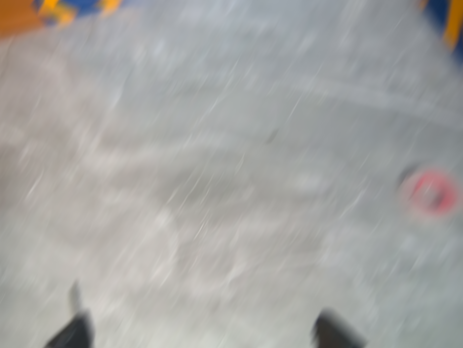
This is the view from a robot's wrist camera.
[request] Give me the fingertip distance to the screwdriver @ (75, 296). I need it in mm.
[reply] 228 mm
